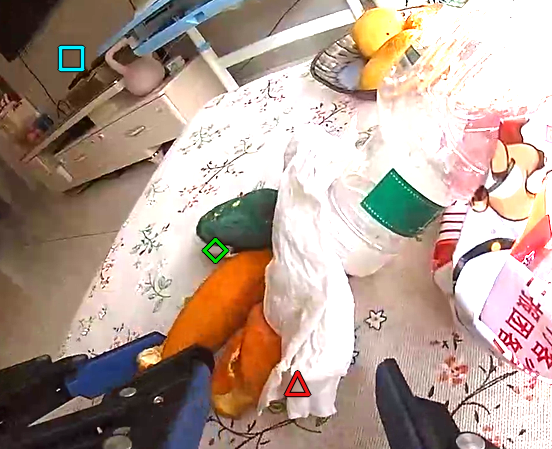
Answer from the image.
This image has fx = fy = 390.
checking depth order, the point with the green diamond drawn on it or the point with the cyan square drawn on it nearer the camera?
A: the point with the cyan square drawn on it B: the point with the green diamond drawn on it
B: the point with the green diamond drawn on it

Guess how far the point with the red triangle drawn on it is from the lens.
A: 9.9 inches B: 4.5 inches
B: 4.5 inches

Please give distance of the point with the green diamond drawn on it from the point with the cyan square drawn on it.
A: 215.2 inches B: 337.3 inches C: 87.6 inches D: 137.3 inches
C: 87.6 inches

